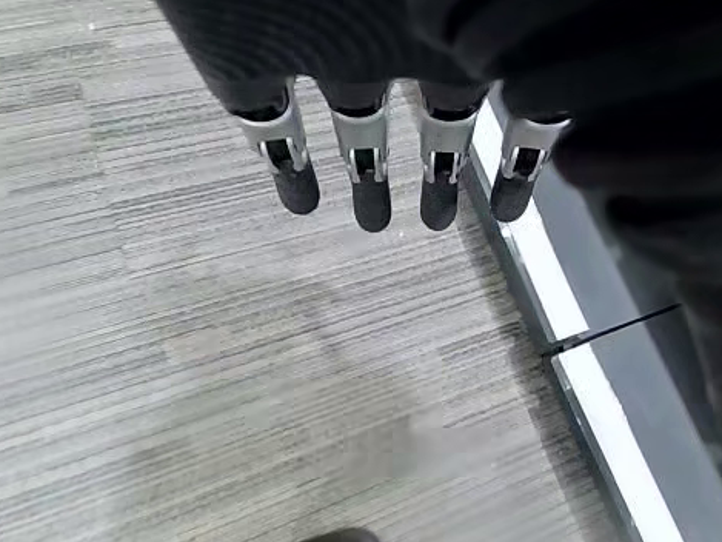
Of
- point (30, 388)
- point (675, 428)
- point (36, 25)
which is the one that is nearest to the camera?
point (675, 428)

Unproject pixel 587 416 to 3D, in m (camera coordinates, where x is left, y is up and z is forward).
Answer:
(-0.208, -0.134, 0.424)

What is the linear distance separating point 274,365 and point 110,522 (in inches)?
7.71

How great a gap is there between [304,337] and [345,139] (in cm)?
38.9

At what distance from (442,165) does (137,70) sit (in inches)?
21.16

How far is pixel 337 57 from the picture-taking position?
7.9 centimetres

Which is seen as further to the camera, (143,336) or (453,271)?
(453,271)

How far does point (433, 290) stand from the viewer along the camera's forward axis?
1.788 feet

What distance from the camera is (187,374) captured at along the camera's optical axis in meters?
0.492

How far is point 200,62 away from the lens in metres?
0.087

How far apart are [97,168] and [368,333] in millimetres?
334

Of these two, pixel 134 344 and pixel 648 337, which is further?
pixel 134 344

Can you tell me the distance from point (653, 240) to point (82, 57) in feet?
2.151

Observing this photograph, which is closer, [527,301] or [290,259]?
[527,301]

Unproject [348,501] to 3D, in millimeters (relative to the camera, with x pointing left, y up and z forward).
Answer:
(12, -229, 477)

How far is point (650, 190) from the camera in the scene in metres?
0.065

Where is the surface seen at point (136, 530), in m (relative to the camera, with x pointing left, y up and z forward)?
(0.203, -0.236, 0.453)

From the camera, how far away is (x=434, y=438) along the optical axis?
1.644 ft

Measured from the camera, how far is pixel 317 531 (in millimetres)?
468

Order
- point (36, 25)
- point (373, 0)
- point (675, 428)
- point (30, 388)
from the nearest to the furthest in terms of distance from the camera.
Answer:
point (373, 0) < point (675, 428) < point (30, 388) < point (36, 25)

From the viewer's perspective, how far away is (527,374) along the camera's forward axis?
52.9 centimetres

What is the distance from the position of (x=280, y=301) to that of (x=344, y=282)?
70 millimetres

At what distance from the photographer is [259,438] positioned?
0.484 m
